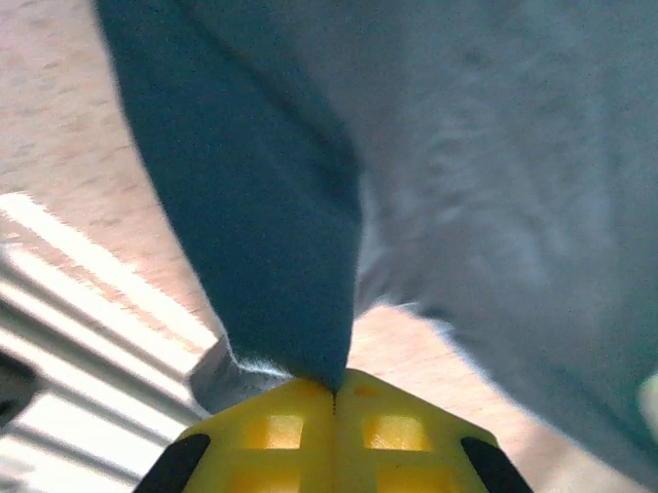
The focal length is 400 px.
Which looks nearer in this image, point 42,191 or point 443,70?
point 42,191

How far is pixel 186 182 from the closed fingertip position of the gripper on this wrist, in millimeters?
140

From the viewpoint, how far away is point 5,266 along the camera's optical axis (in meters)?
0.18

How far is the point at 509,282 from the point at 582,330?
0.386 ft

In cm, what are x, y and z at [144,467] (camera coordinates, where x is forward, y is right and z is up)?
(24.3, -11.3, -13.6)

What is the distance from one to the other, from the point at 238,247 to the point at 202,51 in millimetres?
93

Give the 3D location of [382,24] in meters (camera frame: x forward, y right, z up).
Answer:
(0.207, 0.028, 0.116)

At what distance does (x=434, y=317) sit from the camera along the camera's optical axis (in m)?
0.29

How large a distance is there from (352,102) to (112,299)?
0.531ft

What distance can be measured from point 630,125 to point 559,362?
207mm

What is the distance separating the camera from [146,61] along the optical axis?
0.17 m

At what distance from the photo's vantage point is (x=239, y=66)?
7.51 inches

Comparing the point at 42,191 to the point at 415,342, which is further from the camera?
the point at 415,342

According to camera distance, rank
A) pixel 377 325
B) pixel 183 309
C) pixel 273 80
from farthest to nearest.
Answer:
pixel 377 325, pixel 183 309, pixel 273 80

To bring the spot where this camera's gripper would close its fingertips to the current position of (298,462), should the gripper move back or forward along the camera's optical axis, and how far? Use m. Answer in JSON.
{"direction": "back", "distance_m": 0.035}

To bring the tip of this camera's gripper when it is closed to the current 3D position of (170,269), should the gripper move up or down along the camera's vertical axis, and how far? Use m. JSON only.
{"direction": "up", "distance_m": 0.022}

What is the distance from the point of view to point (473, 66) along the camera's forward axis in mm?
235

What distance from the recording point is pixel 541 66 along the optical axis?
0.25 metres

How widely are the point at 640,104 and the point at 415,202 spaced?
20.2 centimetres

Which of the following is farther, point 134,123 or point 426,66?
point 426,66

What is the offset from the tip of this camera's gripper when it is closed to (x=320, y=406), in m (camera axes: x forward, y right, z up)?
(-0.020, -0.003, 0.005)

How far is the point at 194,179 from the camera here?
0.640 ft

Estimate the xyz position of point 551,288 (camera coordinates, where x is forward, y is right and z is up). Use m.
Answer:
(0.328, 0.184, -0.035)

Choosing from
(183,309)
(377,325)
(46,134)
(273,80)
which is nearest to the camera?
(46,134)

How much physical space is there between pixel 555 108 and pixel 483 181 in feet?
0.24

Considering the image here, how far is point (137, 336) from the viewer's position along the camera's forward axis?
0.701ft

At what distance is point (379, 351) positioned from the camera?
0.930 ft
